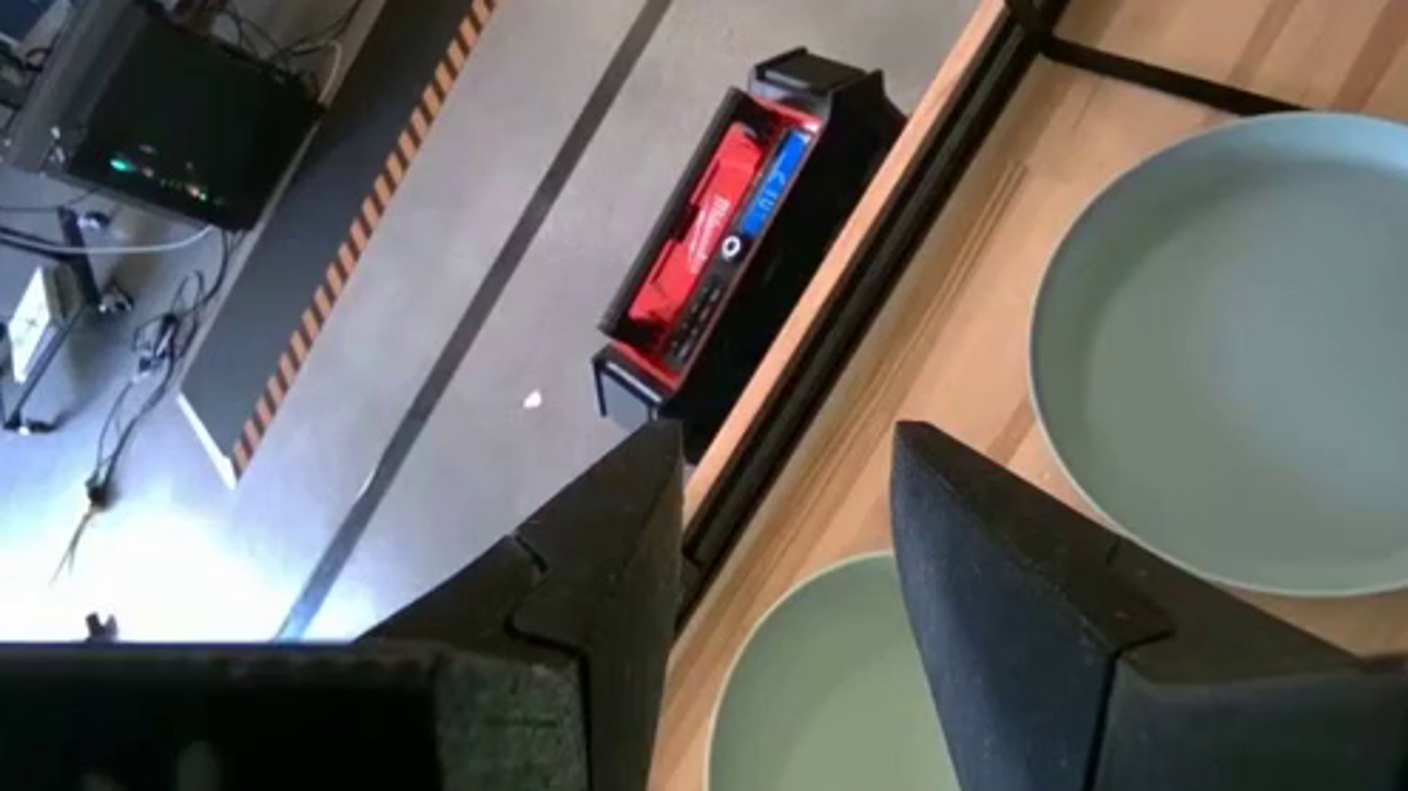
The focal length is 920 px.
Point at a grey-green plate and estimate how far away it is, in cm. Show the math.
Location: (1324, 328)
Endpoints: (1321, 115), (1321, 593)
Apparent size = 593 - 115 = 478 px
Real size ~ 18.4 cm
Depth = focal length * real size / apparent size = 920 * 18.4 / 478 = 35.4 cm
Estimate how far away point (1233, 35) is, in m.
0.41
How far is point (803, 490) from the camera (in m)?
0.47
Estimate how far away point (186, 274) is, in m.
2.96
